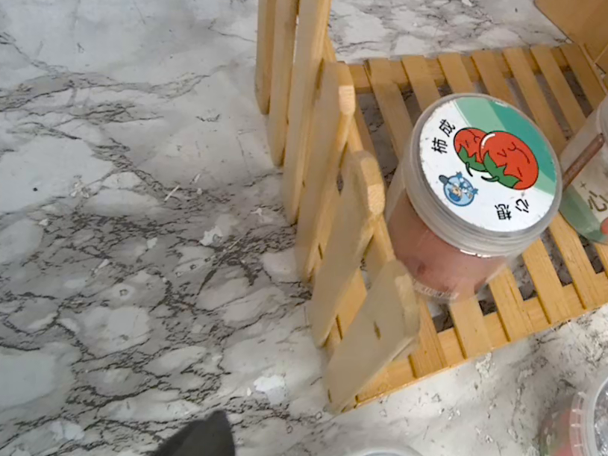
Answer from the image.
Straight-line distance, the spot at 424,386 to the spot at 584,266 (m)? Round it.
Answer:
approximately 0.13 metres
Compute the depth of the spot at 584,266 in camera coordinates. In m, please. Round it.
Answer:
approximately 0.31 metres
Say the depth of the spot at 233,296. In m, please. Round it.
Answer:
approximately 0.31 metres
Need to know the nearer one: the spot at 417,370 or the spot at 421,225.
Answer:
the spot at 421,225
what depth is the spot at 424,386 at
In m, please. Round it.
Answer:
approximately 0.30 metres
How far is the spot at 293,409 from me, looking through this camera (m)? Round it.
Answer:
approximately 0.29 metres
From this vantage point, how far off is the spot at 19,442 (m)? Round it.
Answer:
approximately 0.29 metres
